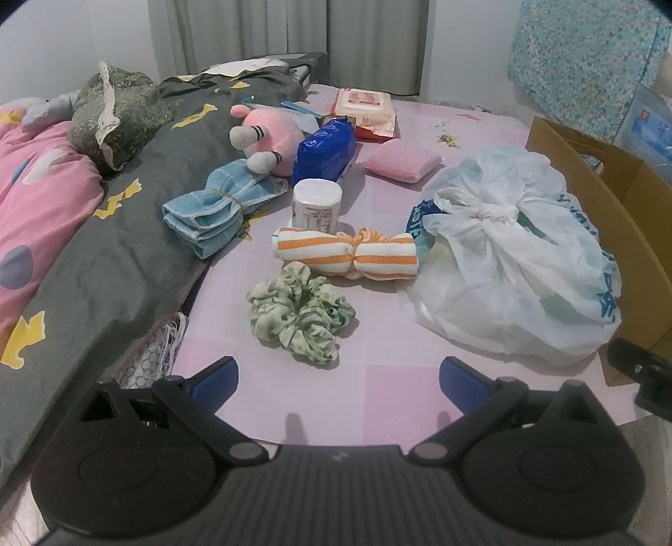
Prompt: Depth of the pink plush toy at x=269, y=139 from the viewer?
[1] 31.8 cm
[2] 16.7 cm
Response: 1

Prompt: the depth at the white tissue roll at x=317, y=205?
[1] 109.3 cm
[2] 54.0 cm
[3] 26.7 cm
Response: 3

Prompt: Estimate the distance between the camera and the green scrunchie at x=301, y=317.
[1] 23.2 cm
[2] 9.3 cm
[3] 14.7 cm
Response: 1

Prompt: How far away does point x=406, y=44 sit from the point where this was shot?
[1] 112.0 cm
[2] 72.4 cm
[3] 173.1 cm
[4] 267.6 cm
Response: 3

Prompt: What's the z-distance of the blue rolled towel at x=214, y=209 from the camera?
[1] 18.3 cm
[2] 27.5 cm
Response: 2

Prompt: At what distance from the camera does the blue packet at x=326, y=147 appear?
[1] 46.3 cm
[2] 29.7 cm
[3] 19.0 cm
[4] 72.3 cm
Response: 2

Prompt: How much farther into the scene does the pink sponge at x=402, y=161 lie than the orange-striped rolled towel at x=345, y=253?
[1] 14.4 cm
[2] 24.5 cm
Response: 1

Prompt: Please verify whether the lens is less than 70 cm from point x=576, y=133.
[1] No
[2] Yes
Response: 2

